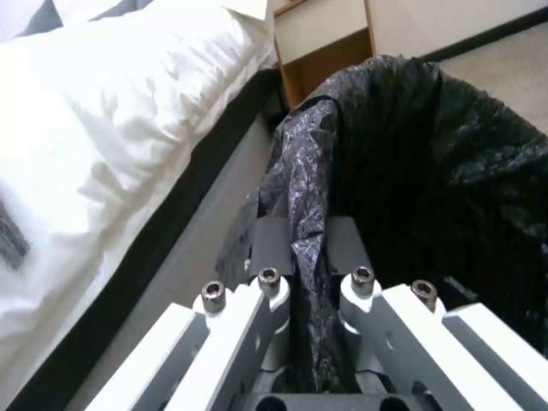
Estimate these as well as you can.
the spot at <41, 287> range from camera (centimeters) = 33.3
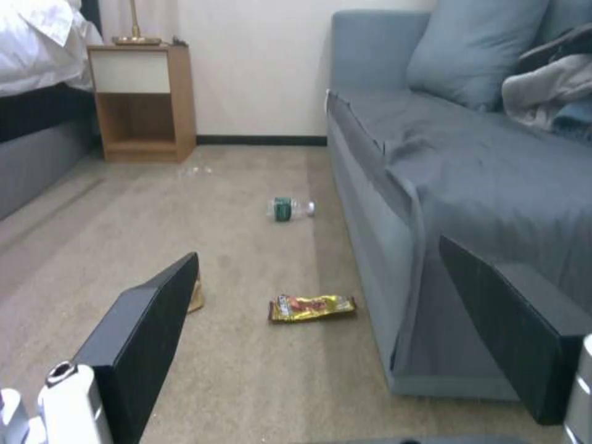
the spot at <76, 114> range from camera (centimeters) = 152.0
